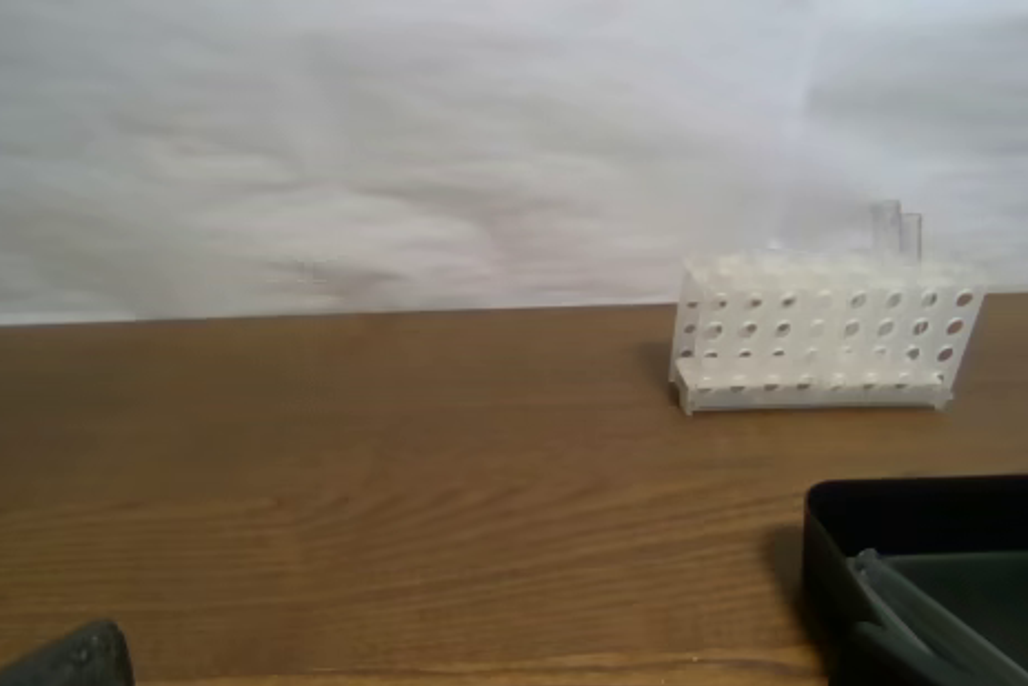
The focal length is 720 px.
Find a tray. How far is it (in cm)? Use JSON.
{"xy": [1024, 509], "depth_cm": 35.0}
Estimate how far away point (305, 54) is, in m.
0.53
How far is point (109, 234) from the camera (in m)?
0.59
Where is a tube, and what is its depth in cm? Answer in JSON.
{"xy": [935, 633], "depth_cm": 31.4}
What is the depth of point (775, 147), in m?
0.58
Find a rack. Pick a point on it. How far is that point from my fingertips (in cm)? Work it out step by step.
Where the fingertips would meet: pixel (477, 668), depth ≈ 9.6 cm
Rack: pixel (824, 334), depth ≈ 45.8 cm
Forward = object depth − fingertip depth = 45.8 − 9.6 = 36.2 cm
Right of the fingertips ≈ 22.3 cm
Down from the fingertips ≈ -7.9 cm
Straight-line distance = √(forward² + right² + down²) = √(36.2² + 22.3² + (-7.9)²) = 43.2 cm
